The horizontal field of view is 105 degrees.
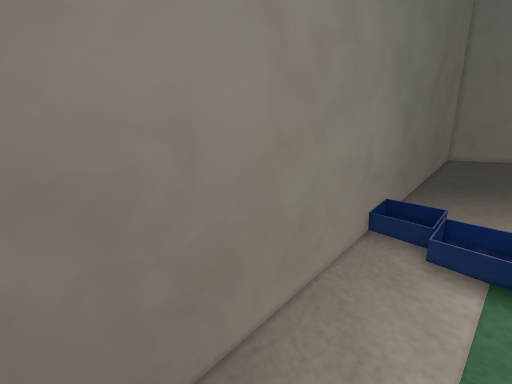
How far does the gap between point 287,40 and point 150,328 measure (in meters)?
1.347

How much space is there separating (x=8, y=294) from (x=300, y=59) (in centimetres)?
134.3

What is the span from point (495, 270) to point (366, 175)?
877 mm

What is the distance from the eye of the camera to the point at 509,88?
2.444m

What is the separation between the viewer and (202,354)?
3.091 ft

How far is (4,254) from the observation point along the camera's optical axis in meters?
0.506

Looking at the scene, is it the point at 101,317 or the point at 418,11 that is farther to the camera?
the point at 418,11

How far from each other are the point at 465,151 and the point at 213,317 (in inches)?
158.85

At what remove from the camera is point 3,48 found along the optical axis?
0.448 metres

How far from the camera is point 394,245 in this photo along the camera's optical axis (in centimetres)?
157.1

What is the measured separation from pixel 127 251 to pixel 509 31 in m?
4.306

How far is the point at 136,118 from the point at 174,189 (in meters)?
0.257

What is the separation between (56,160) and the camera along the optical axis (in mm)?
531

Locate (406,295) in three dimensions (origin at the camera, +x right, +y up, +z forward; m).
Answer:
(0.889, -0.612, 1.170)

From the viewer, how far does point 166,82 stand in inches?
25.57

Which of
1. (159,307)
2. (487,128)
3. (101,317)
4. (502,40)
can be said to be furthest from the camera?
(487,128)

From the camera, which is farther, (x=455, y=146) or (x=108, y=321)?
(x=455, y=146)

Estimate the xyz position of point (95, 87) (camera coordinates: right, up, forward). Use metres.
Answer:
(-0.446, 0.290, 0.550)

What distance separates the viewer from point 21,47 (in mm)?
462

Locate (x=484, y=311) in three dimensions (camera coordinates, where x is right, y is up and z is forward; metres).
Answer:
(1.168, -0.611, 1.012)

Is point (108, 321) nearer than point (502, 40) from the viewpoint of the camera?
Yes

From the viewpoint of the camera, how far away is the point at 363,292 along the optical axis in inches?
48.65

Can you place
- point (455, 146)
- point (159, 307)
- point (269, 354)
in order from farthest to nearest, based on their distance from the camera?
point (455, 146)
point (269, 354)
point (159, 307)
